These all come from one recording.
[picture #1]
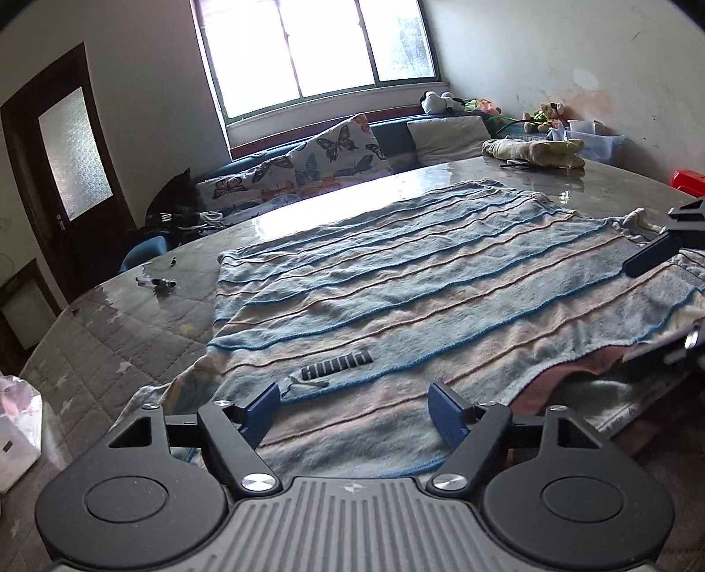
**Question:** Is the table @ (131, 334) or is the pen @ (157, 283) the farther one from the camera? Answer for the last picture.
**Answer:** the pen

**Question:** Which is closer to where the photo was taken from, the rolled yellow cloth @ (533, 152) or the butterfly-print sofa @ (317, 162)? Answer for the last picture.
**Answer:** the rolled yellow cloth

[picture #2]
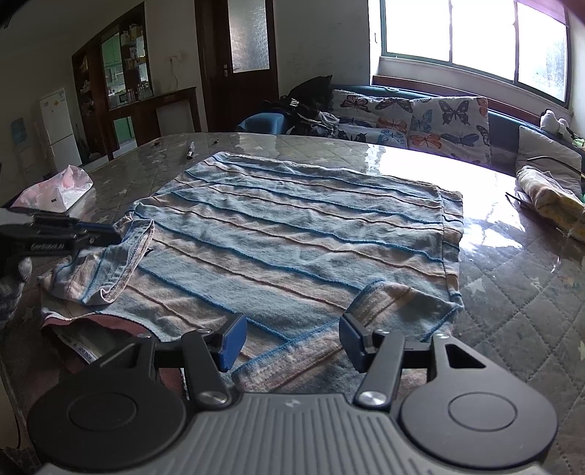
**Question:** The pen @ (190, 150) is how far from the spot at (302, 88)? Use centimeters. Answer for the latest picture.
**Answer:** ~165.2 centimetres

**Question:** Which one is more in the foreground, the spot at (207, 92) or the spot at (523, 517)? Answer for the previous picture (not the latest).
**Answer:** the spot at (523, 517)

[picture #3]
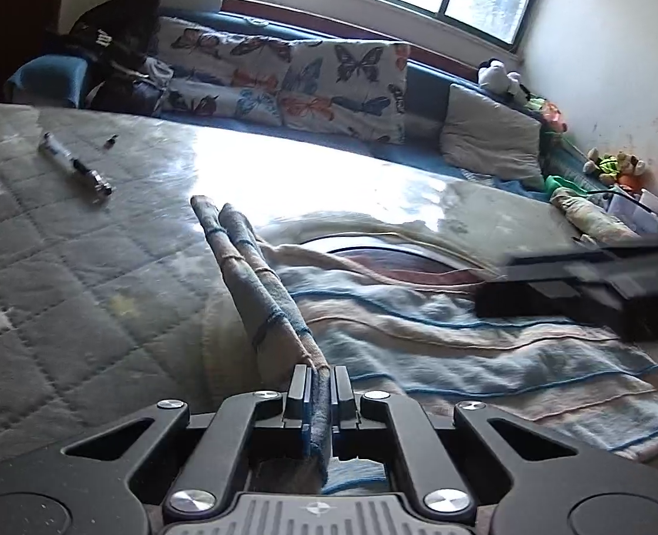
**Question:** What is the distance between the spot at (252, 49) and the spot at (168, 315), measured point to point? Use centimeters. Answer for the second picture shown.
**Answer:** ~302.0 centimetres

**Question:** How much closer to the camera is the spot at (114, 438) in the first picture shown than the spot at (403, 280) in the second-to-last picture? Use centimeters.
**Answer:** 14.0 centimetres

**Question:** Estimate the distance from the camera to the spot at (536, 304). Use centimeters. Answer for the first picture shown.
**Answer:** ~20.7 centimetres

